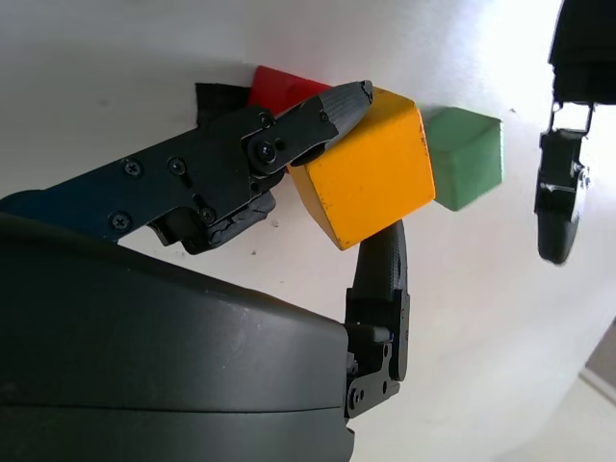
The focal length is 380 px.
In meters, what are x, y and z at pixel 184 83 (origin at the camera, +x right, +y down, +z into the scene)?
(-0.068, -0.077, 0.195)

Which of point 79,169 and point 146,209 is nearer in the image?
point 146,209

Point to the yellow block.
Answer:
(371, 168)

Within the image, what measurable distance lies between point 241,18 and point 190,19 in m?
0.03

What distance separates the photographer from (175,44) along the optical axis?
0.611ft

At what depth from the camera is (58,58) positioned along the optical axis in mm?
169

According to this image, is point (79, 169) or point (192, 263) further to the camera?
point (192, 263)

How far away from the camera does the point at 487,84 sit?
0.943 feet

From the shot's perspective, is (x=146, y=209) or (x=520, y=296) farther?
(x=520, y=296)

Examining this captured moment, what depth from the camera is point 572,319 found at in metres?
0.54

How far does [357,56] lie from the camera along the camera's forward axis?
0.758 ft

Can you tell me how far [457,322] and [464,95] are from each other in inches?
9.52

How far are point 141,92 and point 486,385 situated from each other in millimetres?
525

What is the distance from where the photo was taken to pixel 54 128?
0.18 m

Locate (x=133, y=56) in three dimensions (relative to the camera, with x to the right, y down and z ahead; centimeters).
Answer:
(-8.8, -8.5, 18.1)

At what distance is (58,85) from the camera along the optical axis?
0.568ft

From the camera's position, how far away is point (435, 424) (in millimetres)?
484

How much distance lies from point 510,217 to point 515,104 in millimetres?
115
